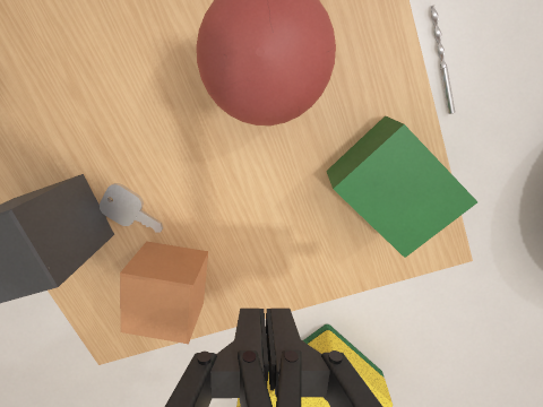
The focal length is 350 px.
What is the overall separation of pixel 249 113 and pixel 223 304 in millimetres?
159

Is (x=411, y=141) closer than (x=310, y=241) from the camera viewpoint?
Yes

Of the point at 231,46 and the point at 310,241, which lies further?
the point at 310,241

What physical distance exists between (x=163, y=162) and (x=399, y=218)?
0.487ft

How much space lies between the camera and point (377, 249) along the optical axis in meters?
0.241

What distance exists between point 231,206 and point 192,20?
0.373 feet

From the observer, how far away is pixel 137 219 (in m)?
0.238

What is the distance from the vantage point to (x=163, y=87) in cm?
21.0

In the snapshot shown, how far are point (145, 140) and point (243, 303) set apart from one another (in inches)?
5.38

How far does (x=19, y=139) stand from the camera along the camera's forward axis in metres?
0.225

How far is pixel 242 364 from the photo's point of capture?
114mm

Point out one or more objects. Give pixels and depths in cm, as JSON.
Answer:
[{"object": "ball", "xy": [266, 58], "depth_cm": 14.0}, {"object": "key", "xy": [127, 207], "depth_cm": 23.5}, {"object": "cube", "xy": [163, 292], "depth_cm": 20.8}, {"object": "block", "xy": [398, 185], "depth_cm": 18.7}]

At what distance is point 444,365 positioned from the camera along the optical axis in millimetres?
274

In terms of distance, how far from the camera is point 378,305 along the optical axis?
10.17 inches

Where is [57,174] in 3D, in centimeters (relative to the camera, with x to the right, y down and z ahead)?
(-14.7, -2.0, 23.3)

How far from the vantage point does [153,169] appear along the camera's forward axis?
22.8cm

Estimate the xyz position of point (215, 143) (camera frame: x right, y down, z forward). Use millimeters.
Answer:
(-36, -38, 221)

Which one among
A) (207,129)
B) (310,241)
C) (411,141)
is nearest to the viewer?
(411,141)
